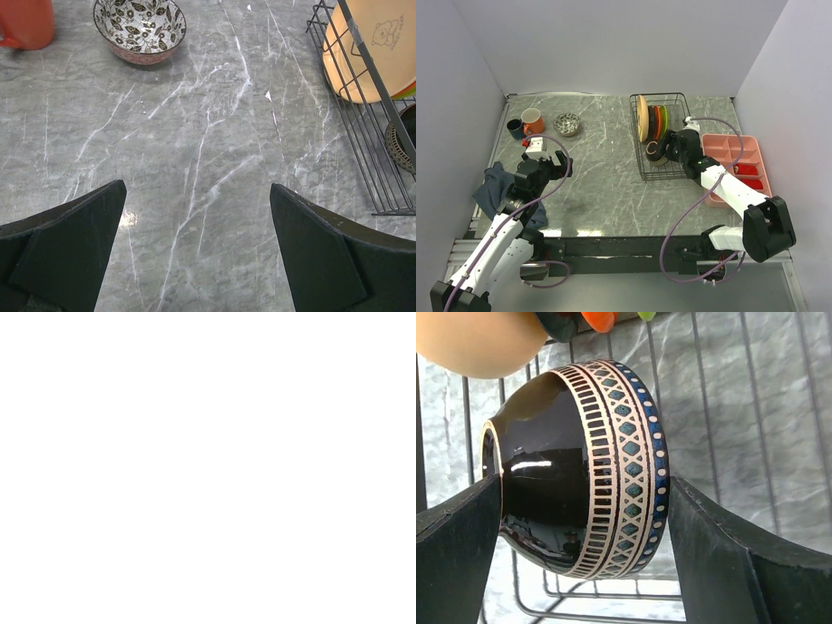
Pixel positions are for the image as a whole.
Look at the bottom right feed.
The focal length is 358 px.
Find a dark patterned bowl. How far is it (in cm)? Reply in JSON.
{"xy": [580, 470], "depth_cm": 13.4}
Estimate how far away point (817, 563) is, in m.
0.062
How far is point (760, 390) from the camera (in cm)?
23.9
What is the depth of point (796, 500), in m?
0.226
